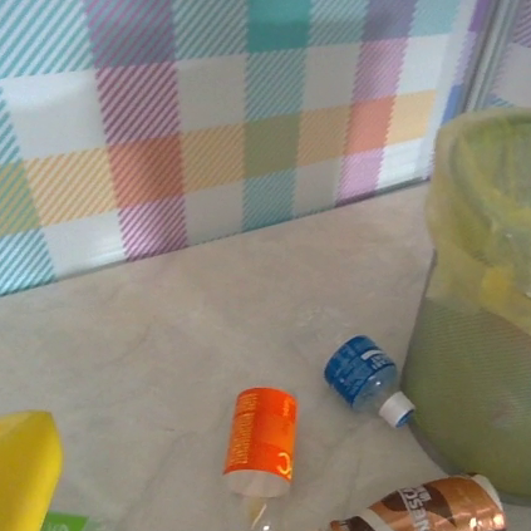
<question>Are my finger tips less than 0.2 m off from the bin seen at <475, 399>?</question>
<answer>No.</answer>
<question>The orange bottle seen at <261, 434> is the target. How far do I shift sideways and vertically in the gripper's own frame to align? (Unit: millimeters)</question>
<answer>Left: 35 mm, down: 252 mm.</answer>
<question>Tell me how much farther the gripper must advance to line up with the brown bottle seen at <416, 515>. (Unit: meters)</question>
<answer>About 0.185 m.</answer>
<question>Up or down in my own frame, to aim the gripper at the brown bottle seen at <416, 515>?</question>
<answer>Down.</answer>
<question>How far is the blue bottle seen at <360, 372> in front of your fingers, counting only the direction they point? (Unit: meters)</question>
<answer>About 0.314 m.</answer>
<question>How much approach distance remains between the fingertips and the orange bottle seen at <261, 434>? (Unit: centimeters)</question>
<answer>About 23.9 cm.</answer>
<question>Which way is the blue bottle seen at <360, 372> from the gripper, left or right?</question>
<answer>Right.</answer>
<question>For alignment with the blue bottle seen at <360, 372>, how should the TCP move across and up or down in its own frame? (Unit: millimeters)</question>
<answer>Right: 57 mm, down: 247 mm.</answer>
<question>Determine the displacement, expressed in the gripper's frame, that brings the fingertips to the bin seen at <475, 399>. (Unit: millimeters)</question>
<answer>Right: 139 mm, down: 211 mm, forward: 236 mm.</answer>
